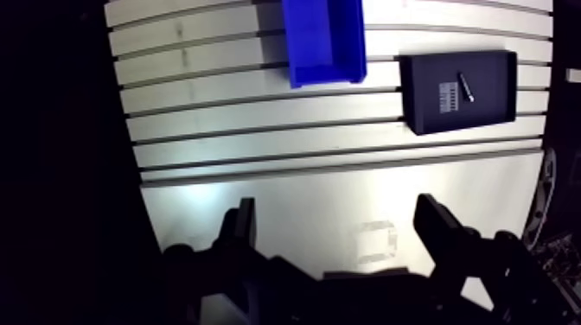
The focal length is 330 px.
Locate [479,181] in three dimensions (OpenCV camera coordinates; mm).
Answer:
(387, 31, 553)

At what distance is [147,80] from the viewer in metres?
0.497

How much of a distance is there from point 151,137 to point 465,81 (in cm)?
53.2

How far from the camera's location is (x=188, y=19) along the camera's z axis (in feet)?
1.488

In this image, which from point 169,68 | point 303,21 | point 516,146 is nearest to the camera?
point 303,21

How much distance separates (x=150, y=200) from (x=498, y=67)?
0.667m

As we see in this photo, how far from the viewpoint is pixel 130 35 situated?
461 millimetres

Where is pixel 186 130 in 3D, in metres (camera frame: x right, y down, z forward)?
(-0.149, -0.058, 0.526)

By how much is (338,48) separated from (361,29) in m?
0.074

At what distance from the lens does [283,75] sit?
1.609ft

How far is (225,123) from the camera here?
0.522 metres

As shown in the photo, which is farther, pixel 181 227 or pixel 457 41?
pixel 181 227

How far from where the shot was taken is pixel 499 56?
0.456 m

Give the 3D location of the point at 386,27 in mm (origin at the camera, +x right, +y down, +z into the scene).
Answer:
(168, -214, 461)

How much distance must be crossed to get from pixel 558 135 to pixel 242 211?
1901 mm

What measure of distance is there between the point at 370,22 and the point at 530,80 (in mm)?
339

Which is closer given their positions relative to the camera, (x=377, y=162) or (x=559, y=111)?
(x=377, y=162)

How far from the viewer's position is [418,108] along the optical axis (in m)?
0.477

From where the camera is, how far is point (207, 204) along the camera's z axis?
22.52 inches

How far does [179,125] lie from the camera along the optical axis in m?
0.523

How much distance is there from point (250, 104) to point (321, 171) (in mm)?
160

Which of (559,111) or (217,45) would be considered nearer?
(217,45)

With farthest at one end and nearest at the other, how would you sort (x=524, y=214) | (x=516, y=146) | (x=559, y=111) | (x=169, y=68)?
(x=559, y=111) > (x=524, y=214) > (x=516, y=146) > (x=169, y=68)
